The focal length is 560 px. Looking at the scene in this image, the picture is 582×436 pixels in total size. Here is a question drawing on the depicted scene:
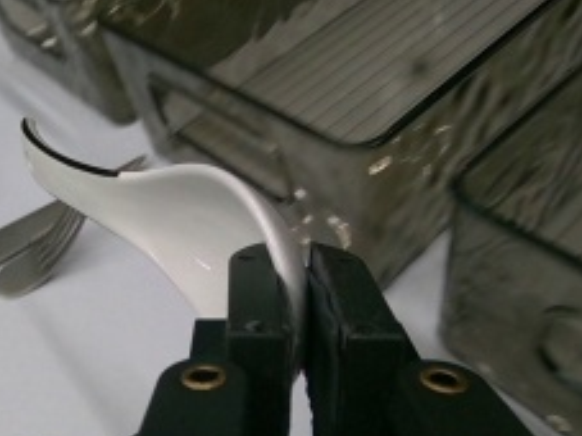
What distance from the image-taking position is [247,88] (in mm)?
315

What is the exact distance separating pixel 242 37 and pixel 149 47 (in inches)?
4.23

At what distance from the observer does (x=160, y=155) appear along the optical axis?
11.06 inches

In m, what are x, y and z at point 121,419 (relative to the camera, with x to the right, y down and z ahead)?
(-0.061, 0.073, 0.193)

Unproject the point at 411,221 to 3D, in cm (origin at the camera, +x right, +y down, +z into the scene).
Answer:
(4.2, 0.2, 20.3)

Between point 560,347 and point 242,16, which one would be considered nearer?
point 560,347

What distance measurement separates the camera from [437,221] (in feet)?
0.716

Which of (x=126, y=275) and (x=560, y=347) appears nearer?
(x=560, y=347)

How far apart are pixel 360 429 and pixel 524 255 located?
0.080 m

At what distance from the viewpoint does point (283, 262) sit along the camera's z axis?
10.1 centimetres

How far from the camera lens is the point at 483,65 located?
0.180m

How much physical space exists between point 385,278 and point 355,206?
0.043m

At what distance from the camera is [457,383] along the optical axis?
71 mm

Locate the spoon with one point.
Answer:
(167, 211)

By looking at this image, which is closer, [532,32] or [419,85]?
[532,32]

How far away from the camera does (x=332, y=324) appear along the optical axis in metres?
0.083

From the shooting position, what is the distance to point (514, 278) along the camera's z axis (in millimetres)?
146

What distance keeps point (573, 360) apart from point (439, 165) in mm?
76
